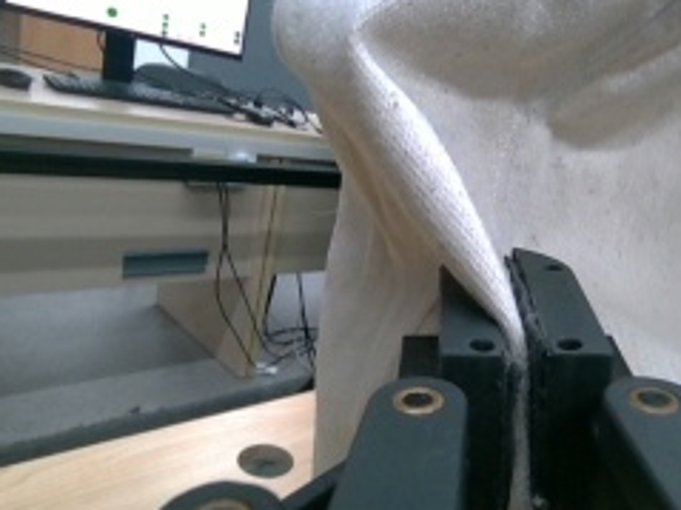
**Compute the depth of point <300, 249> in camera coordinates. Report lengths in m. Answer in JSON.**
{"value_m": 1.810}

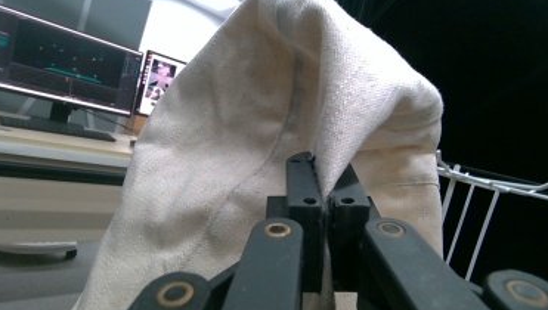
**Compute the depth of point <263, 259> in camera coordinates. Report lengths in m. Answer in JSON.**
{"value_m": 0.063}

